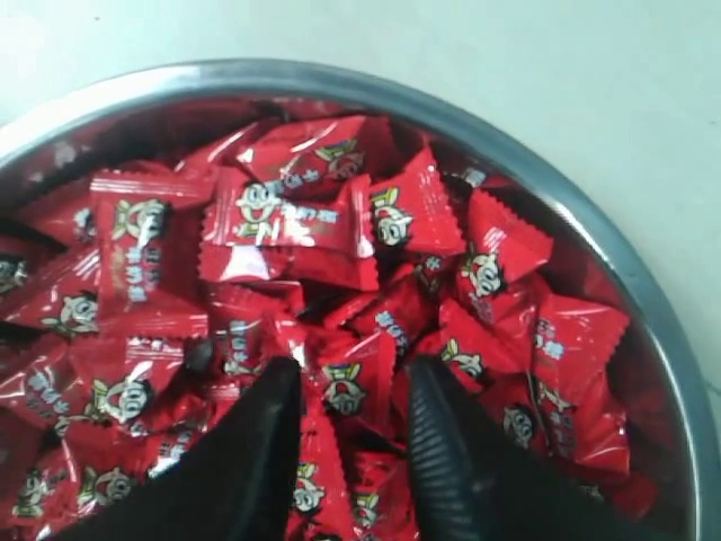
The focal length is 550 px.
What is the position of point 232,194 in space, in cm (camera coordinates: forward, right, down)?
(14.4, -3.3, -1.4)

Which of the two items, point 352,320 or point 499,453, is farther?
point 352,320

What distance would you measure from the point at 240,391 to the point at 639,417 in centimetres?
11.3

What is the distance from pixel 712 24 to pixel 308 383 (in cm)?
15.6

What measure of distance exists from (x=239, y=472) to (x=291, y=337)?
7.2cm

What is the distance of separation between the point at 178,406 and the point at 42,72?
108mm

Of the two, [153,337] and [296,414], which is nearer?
[296,414]

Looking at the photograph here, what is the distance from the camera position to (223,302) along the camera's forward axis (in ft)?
0.50

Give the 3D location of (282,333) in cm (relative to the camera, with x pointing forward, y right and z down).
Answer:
(14.6, -2.0, 2.3)

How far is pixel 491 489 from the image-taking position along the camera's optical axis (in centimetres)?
7.0

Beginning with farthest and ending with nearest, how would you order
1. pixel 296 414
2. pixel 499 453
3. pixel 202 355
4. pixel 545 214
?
1. pixel 202 355
2. pixel 545 214
3. pixel 296 414
4. pixel 499 453

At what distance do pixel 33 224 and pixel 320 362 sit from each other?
86 millimetres

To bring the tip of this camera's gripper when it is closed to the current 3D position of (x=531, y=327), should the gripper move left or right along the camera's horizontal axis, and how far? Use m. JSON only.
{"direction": "right", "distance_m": 0.046}

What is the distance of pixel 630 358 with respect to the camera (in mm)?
144

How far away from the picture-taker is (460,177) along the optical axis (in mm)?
146

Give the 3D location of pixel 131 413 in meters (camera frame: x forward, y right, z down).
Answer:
(0.152, -0.062, 0.045)

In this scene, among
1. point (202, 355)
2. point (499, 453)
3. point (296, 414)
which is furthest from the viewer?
point (202, 355)

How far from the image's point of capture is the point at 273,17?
16.7 centimetres

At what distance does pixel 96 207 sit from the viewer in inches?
5.69

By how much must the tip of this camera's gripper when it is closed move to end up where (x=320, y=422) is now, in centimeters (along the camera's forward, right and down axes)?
(3.4, -1.0, 1.7)

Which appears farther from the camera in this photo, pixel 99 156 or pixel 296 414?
pixel 99 156

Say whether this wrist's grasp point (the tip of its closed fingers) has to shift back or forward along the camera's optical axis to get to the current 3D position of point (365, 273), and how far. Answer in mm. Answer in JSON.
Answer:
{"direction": "forward", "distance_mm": 21}

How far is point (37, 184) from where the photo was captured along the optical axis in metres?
0.14

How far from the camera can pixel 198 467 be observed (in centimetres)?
7.4

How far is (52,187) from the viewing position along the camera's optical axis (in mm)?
149

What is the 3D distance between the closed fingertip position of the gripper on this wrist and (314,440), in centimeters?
4.2

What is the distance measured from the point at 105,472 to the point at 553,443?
12.9 cm
